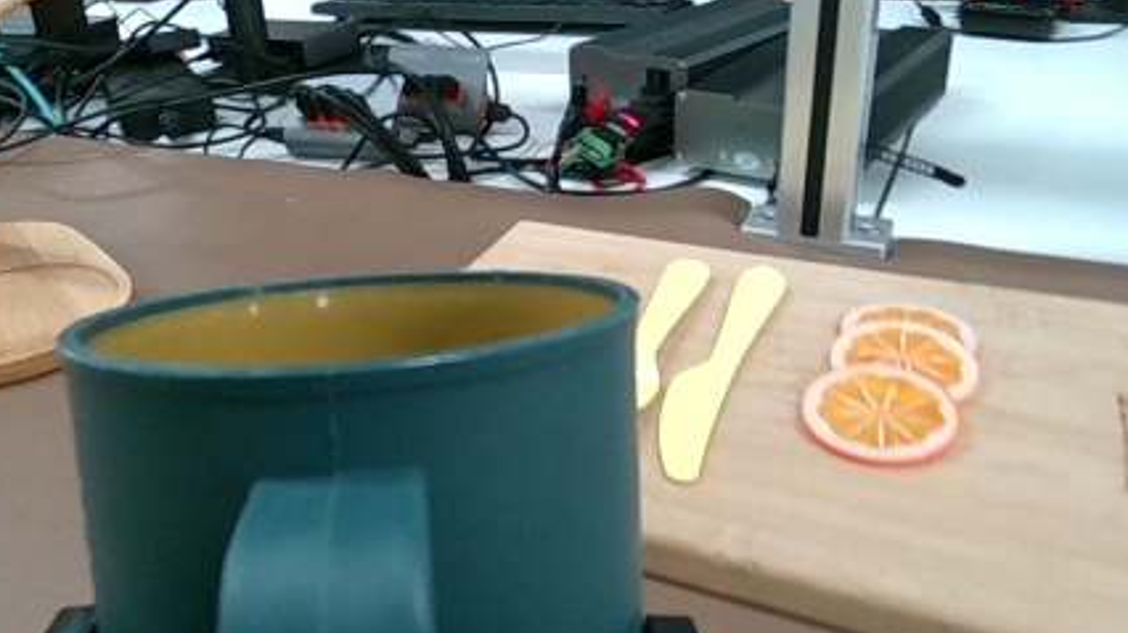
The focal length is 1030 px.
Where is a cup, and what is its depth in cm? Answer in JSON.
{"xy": [361, 486], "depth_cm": 10.6}
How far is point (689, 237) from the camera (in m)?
0.582
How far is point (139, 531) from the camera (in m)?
0.115
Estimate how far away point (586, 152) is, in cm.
72.5
